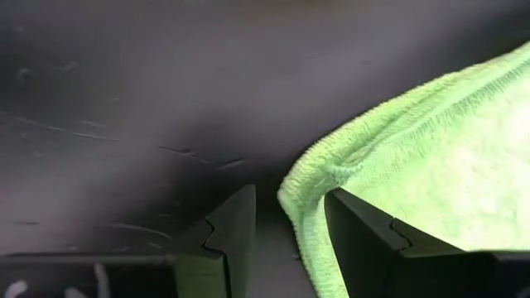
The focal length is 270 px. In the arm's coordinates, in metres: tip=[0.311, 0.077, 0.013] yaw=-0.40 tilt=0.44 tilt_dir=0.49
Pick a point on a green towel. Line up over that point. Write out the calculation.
Green towel: pixel (429, 156)
Spot straight below the gripper: (272, 189)
Offset right in the picture ~ 0.083 m
Offset up in the picture ~ 0.016 m
Picture right, in the arm's axes = (cos(yaw), sin(yaw)) = (cos(-0.40), sin(-0.40)) = (0.921, -0.389)
Picture up, in the arm's axes = (-sin(yaw), cos(yaw)) = (0.389, 0.921)
Move = offset right * picture right + offset up * picture up = 0.083 * (0.921, -0.389) + 0.016 * (0.389, 0.921) = (0.083, -0.018) m
New position = tip + move = (0.311, 0.077) + (0.083, -0.018) = (0.394, 0.059) m
Length of the move = sqrt(0.083**2 + (-0.018)**2) = 0.085 m
Lined up already (within 0.02 m)? 0.085 >= 0.02, so no
